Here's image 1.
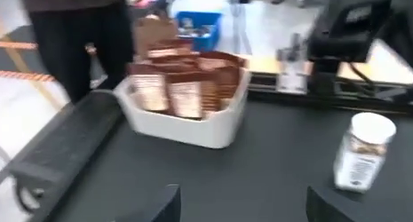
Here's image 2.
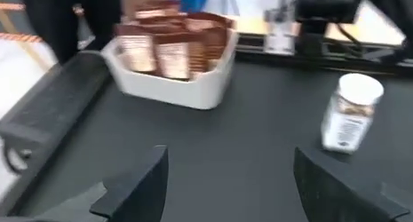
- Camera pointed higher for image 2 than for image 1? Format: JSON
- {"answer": "no"}
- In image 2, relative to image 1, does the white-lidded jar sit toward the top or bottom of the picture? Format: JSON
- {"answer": "top"}
